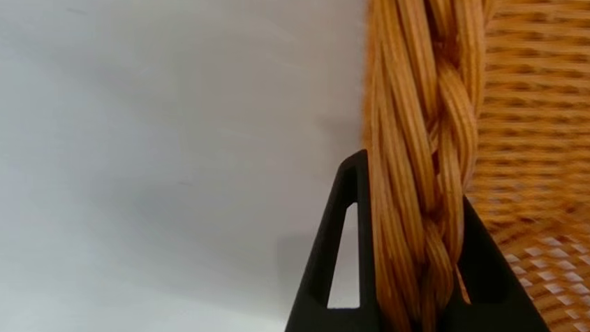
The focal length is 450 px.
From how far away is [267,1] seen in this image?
15.2 centimetres

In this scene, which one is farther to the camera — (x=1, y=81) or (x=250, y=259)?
(x=250, y=259)

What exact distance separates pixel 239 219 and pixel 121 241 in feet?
0.143

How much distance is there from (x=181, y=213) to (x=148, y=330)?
58 millimetres

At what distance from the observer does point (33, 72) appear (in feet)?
0.479

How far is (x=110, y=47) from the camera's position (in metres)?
0.148

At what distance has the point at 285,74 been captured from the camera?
164mm

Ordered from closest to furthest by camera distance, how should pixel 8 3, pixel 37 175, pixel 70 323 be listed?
pixel 8 3 < pixel 37 175 < pixel 70 323

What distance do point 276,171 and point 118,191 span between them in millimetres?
56

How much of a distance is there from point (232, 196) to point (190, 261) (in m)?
0.033

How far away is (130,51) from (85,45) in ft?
0.040

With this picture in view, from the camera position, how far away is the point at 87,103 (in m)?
0.153

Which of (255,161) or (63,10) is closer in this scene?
(63,10)

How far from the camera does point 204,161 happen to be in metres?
0.171

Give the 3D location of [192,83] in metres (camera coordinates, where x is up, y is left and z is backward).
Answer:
(0.027, 0.033, -0.158)

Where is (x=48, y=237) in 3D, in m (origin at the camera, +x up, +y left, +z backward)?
(-0.025, 0.085, -0.169)

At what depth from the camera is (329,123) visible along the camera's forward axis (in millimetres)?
176

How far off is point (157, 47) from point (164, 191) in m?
0.051

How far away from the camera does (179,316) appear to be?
0.652 ft

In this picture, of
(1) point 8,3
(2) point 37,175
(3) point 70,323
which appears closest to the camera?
(1) point 8,3

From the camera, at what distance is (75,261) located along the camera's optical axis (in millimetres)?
176

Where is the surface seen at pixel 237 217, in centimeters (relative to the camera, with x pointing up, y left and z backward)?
(-2.0, 2.2, -18.4)
